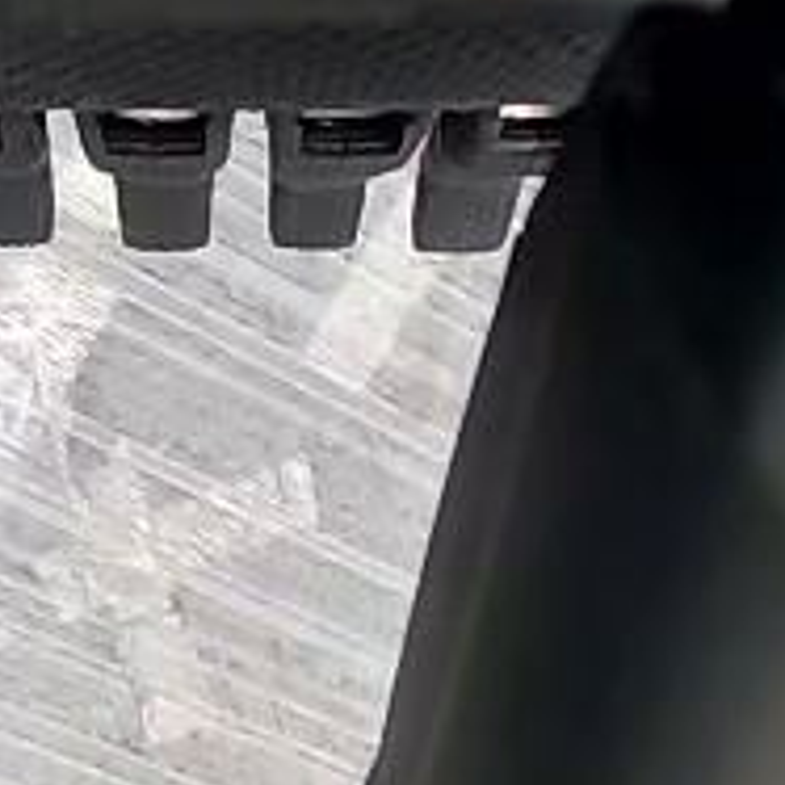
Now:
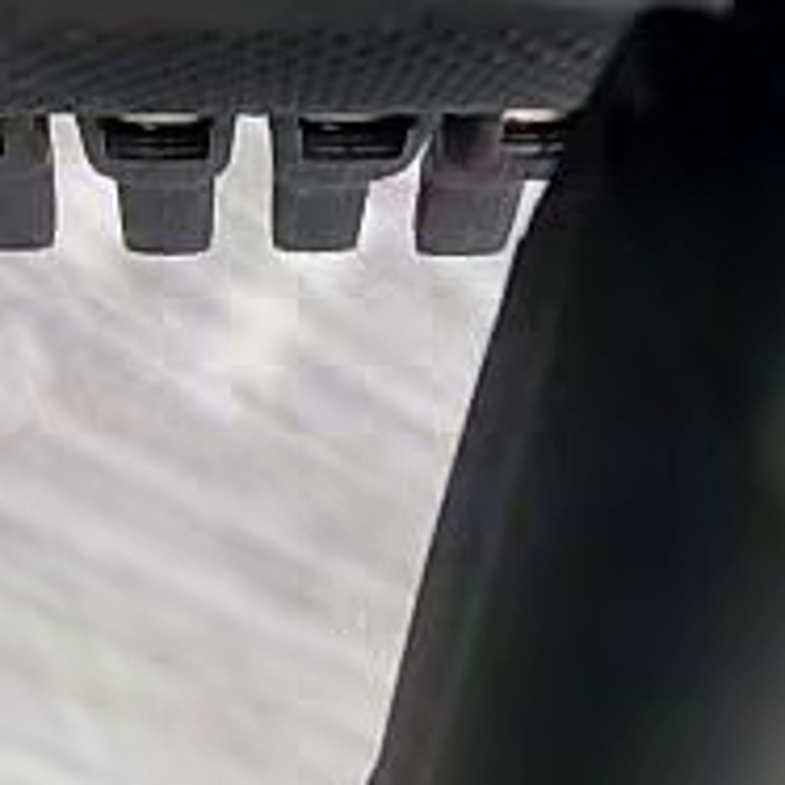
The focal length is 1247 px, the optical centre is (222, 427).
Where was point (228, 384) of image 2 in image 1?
hidden
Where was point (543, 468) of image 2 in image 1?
on the gripper
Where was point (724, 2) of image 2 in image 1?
on the gripper
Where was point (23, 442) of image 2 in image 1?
[347, 574]
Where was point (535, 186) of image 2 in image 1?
on the gripper
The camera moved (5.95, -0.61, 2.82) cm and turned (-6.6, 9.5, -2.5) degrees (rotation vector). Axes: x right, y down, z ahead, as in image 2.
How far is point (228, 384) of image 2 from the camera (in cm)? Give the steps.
Match in image 1: hidden, so can't triangulate
Estimated depth ≈ 70.5 cm
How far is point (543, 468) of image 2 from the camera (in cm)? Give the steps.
Match in image 1: it moves with the camera, so can't triangulate
Estimated depth ≈ 5.7 cm
